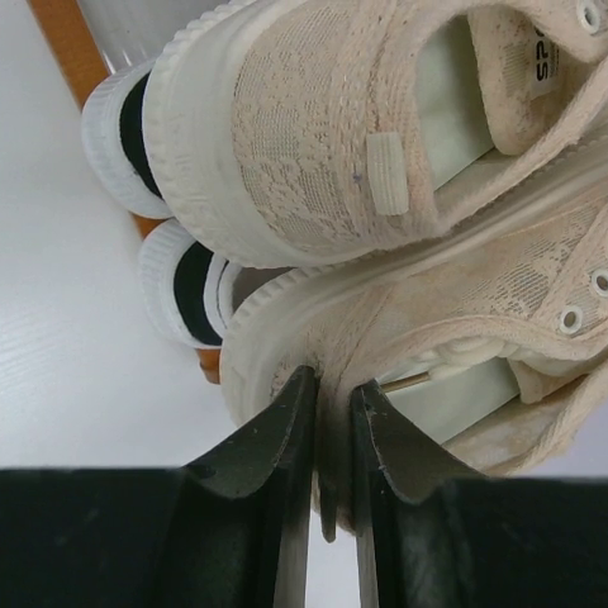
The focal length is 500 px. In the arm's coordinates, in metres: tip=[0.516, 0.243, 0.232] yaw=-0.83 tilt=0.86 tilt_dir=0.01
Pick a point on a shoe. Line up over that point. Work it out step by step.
Shoe: pixel (580, 271)
Spot straight below the gripper: (174, 292)
Error right in the image ≈ 0.044 m
Error up in the image ≈ 0.035 m
Image right, in the arm's axes = (cos(yaw), sin(yaw)) = (cos(-0.83), sin(-0.83)) = (0.675, -0.738)
Image up, in the arm's axes = (-sin(yaw), cos(yaw)) = (0.738, 0.675)
Move = error right * image right + error up * image up = 0.044 * (0.675, -0.738) + 0.035 * (0.738, 0.675) = (0.056, -0.009) m
New position = tip + move = (0.516, 0.243) + (0.056, -0.009) = (0.572, 0.234) m
Distance to move = sqrt(0.056^2 + (-0.009)^2) = 0.057 m
Lined up already (within 0.02 m)? 0.057 >= 0.02, so no
